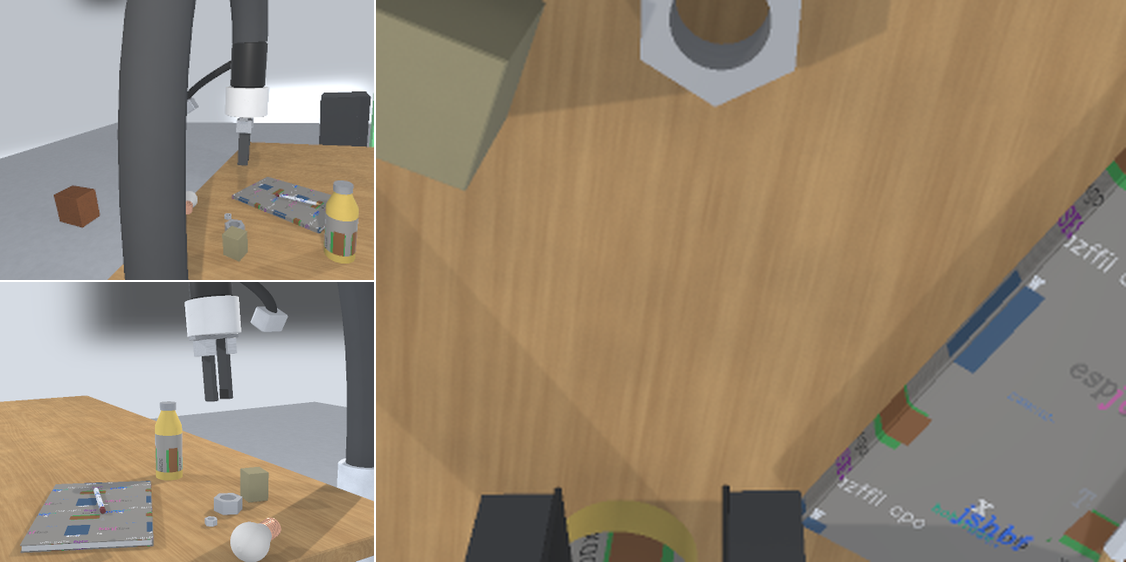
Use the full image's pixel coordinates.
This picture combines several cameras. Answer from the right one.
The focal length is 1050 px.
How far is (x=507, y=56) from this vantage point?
0.234 m

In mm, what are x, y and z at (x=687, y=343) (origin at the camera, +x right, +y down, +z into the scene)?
(-19, 19, 327)

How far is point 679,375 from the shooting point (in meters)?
0.333

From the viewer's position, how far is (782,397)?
0.337m

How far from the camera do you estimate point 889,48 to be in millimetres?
278

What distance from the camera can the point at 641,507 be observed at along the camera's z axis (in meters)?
0.359

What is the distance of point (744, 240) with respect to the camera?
0.308m

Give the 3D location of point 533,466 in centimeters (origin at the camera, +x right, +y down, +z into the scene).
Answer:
(-7.3, 6.2, 35.3)

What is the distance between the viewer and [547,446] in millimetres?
349

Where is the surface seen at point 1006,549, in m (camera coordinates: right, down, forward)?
(0.086, 0.090, 0.357)

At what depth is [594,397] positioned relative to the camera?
33.8 centimetres

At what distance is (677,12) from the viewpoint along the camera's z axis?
0.272 m
